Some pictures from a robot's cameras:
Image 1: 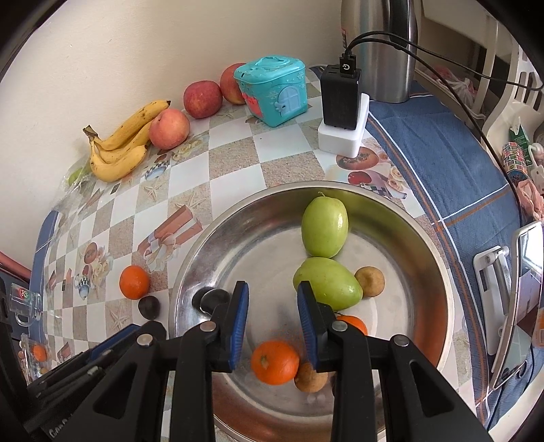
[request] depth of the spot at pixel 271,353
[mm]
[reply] 120 mm
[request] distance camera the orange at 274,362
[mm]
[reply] 115 mm
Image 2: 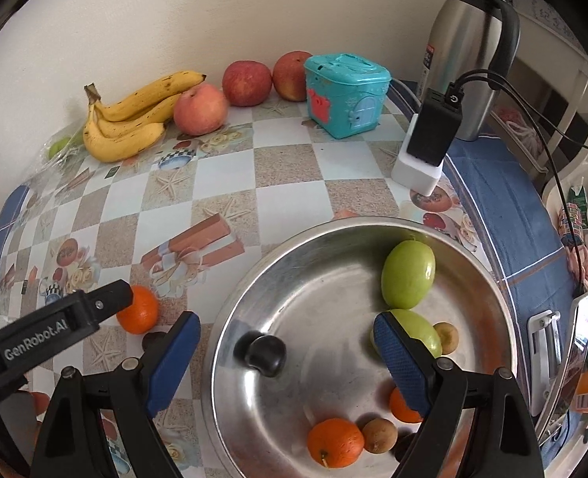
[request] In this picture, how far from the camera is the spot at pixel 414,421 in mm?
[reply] 109 mm
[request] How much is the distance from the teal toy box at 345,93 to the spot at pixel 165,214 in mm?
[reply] 217 mm
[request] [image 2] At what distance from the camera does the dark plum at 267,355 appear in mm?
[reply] 139 mm
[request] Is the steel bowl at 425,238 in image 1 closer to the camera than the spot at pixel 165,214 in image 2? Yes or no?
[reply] Yes
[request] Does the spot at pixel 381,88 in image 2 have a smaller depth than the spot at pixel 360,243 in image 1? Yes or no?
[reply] No
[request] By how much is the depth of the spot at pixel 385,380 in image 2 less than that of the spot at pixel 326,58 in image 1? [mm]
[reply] 173 mm
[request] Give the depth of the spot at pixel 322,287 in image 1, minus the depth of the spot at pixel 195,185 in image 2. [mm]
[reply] -97 mm
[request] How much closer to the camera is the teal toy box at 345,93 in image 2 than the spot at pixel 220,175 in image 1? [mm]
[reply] 41 mm
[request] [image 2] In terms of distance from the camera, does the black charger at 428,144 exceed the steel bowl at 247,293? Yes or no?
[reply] Yes
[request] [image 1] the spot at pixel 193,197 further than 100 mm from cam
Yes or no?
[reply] Yes
